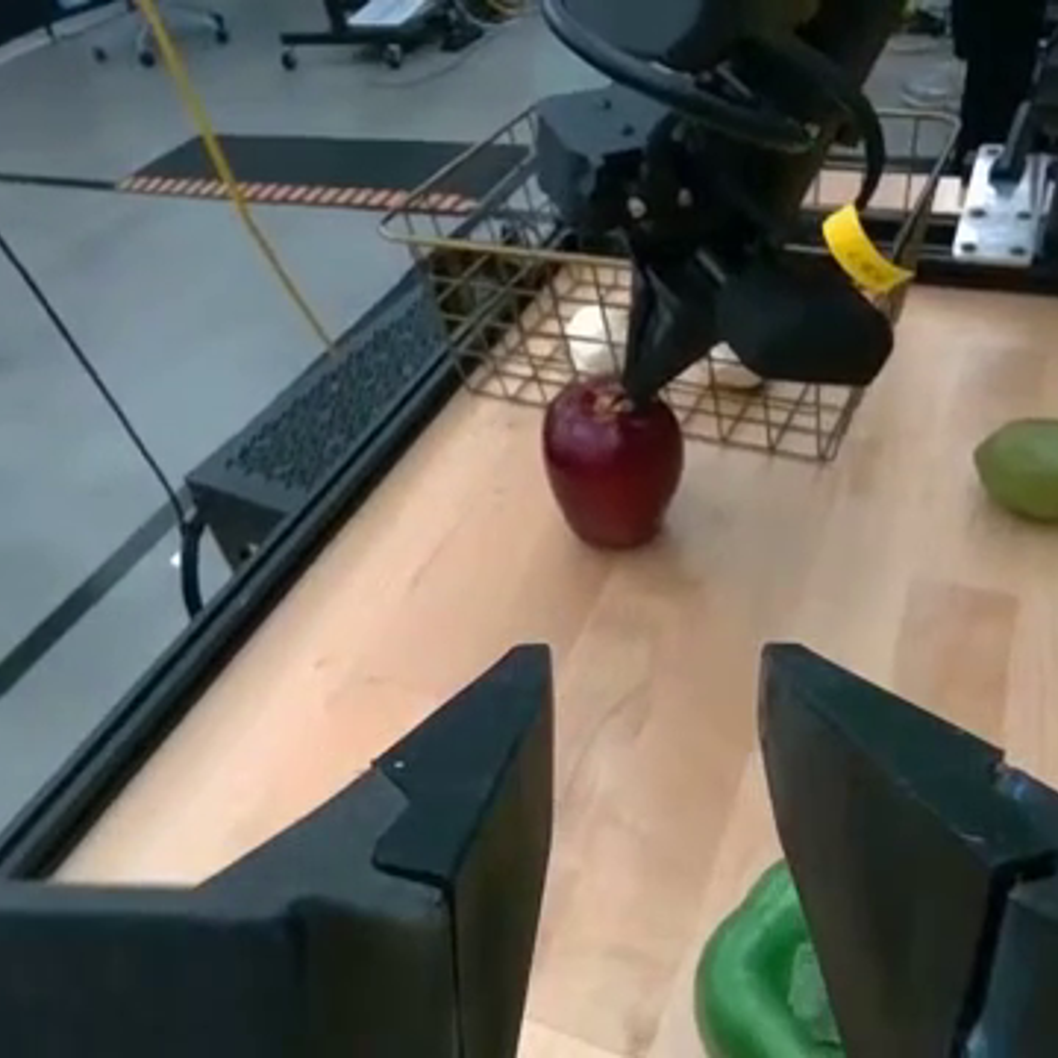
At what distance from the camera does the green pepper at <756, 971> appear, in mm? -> 261
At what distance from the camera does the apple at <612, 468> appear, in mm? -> 451
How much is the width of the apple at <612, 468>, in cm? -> 7
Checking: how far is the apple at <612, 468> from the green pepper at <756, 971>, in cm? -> 25
